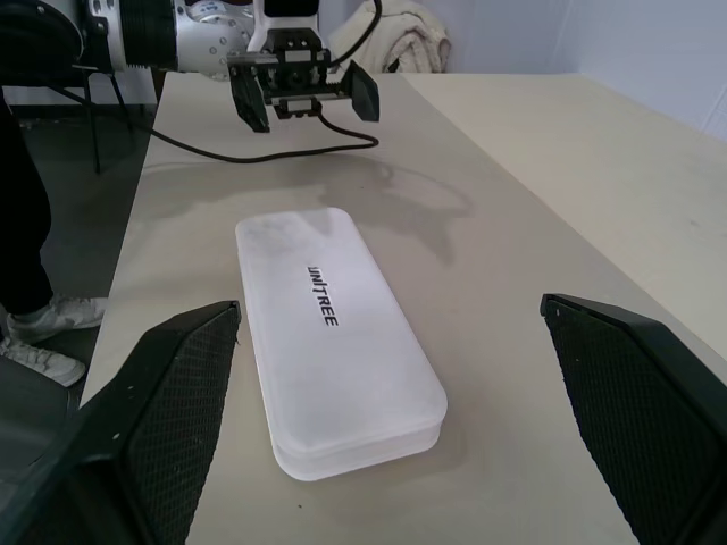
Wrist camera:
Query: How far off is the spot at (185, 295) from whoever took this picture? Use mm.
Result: about 298 millimeters
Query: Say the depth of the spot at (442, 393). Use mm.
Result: about 228 millimeters
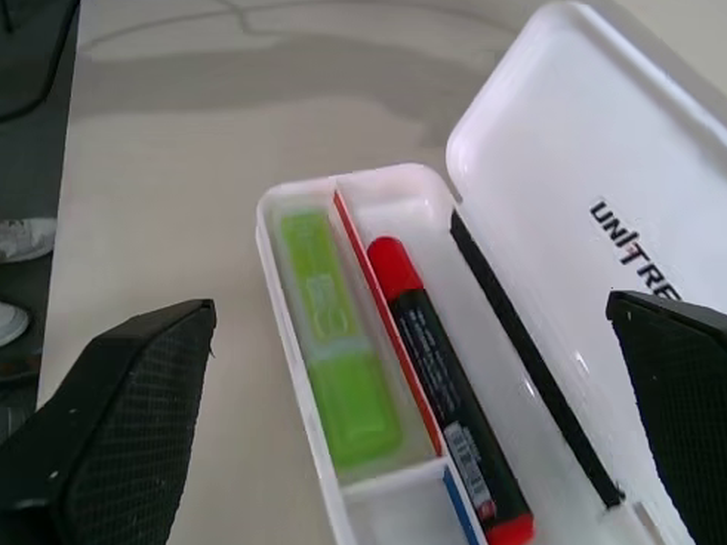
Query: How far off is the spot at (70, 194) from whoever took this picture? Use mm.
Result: about 266 millimeters
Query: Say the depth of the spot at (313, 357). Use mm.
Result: about 199 millimeters
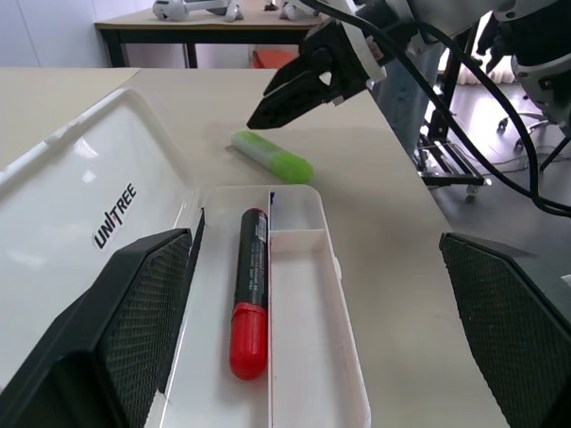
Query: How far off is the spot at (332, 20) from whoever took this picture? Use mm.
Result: about 264 millimeters
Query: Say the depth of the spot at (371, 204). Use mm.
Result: about 290 millimeters
